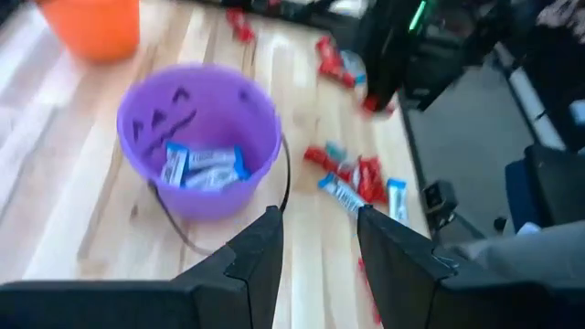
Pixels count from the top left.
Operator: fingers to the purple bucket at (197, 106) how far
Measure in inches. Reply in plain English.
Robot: 13.9 in from the fingertips.
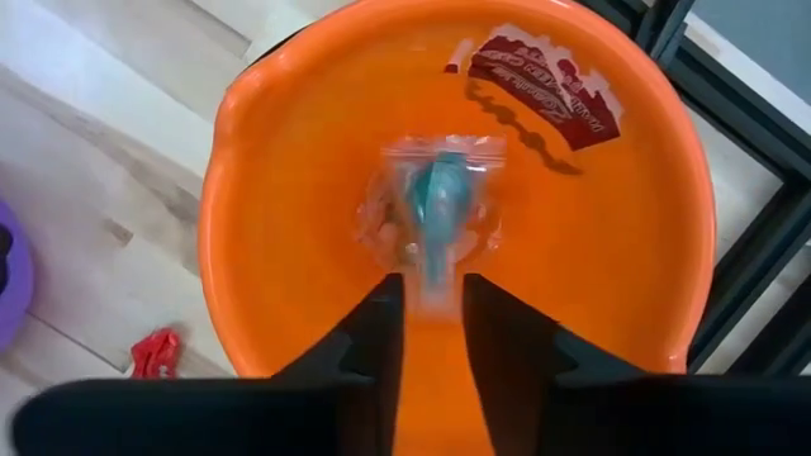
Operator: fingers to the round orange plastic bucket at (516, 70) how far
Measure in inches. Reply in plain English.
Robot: 3.9 in from the fingertips.
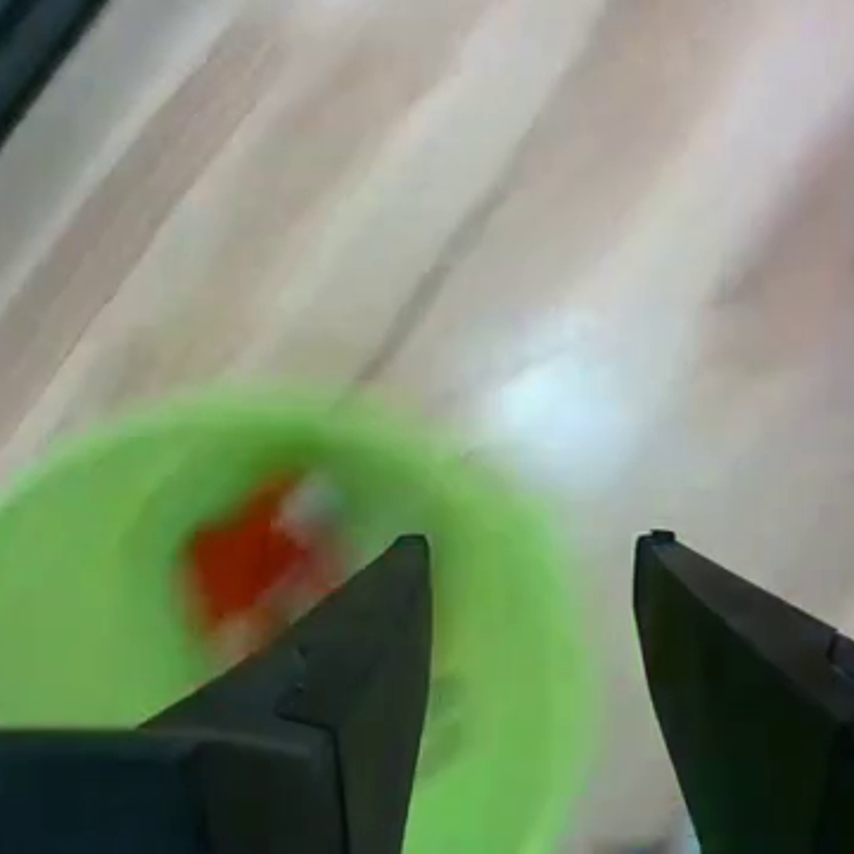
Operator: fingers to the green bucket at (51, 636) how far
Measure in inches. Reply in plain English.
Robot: 5.3 in from the fingertips.
